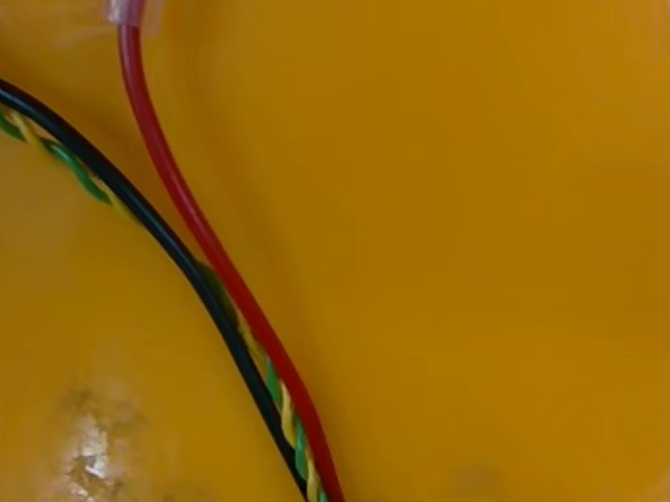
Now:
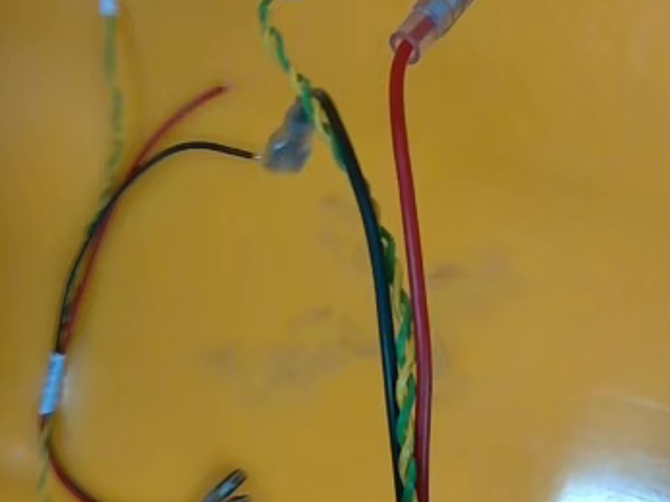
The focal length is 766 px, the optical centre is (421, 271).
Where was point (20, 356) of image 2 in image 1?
out of view
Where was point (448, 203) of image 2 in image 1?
[347, 370]
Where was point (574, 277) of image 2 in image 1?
out of view
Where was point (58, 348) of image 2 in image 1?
out of view
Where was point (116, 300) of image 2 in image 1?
out of view
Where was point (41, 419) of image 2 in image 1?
out of view
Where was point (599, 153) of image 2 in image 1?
out of view
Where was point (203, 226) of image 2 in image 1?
out of view
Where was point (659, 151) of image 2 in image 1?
out of view
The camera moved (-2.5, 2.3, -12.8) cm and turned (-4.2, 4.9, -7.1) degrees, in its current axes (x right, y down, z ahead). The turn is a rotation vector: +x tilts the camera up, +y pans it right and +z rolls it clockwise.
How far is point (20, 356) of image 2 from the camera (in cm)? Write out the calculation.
Match in image 1: out of view, so can't triangulate
Estimated depth ≈ 23.7 cm
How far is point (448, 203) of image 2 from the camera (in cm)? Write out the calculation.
Match in image 1: (347, 370)
Lens distortion: small
With the camera's turn undone = (347, 370) rotated by (4.2, -4.9, 7.1) degrees = (273, 300)
Parallax in x = 273 − 448 = -175 px
Pixels from centre = 273 − 421 = -148 px
Depth = (focal length × move right − pixels from centre × move ahead) ÷ parallax = (766 × (-2.5) − (-148) × (-12.8)) ÷ (-175) = (-1915 − 1894.4) ÷ (-175) = -3809.4 ÷ (-175) = 21.8 cm
